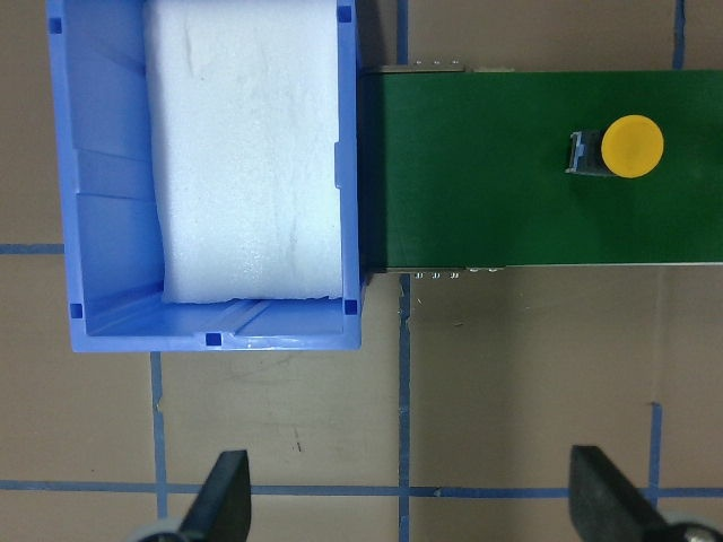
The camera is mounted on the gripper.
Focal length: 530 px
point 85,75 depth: 38.4 cm
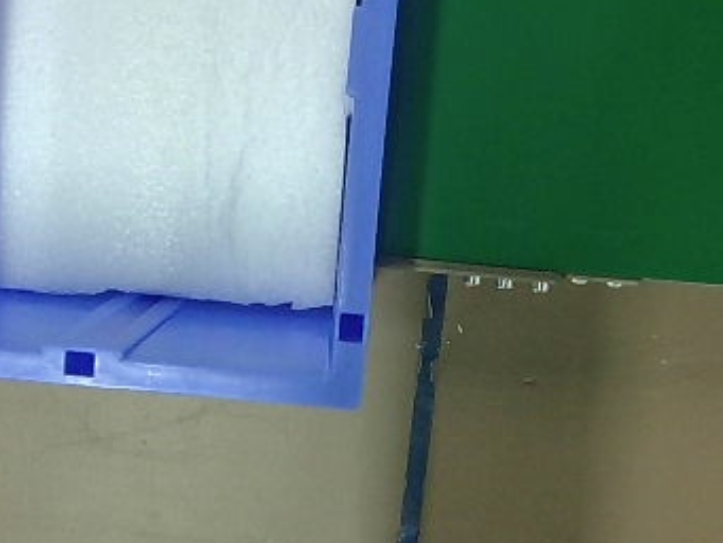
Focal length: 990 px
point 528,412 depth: 50.0 cm
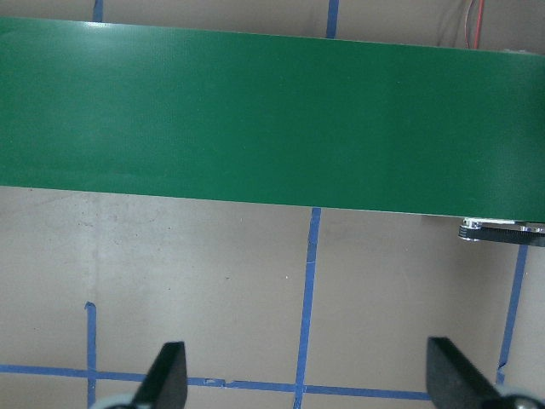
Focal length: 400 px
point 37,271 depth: 44.0 cm
